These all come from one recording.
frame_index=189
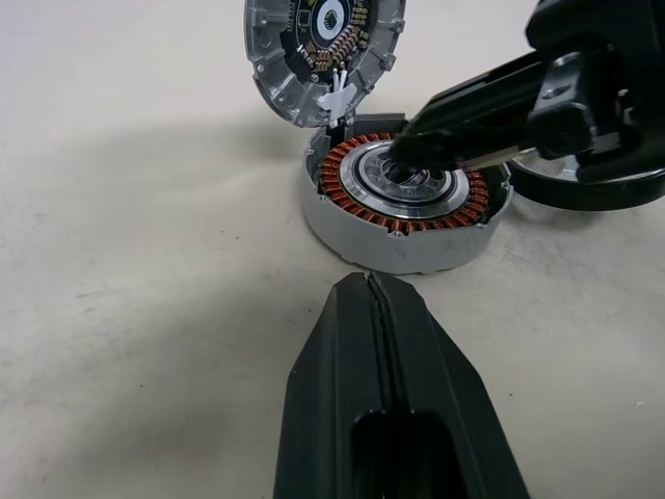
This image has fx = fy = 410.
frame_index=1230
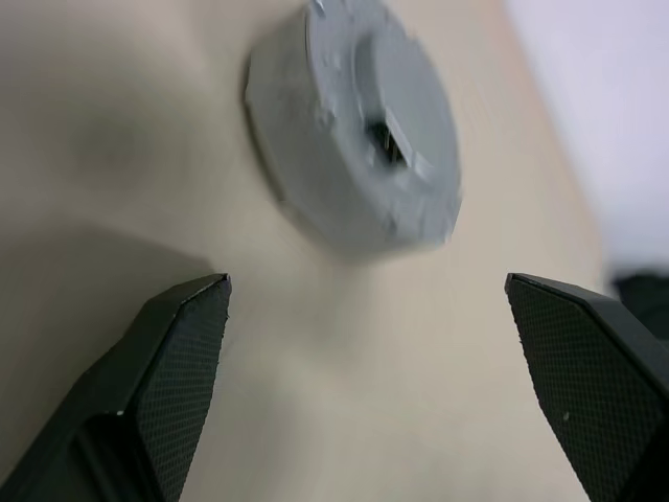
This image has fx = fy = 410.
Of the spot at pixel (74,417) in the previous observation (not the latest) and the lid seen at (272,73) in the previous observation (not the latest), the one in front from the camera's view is the spot at pixel (74,417) in the previous observation (not the latest).
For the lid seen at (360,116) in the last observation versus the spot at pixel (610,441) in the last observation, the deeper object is the lid seen at (360,116) in the last observation.
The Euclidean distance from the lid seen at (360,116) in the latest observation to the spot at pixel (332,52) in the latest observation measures 17 mm.
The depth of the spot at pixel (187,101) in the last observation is 99 mm.
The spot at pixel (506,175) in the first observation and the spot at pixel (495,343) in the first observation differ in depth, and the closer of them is the spot at pixel (495,343) in the first observation.
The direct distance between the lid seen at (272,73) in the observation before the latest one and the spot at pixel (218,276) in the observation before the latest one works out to 84 mm.
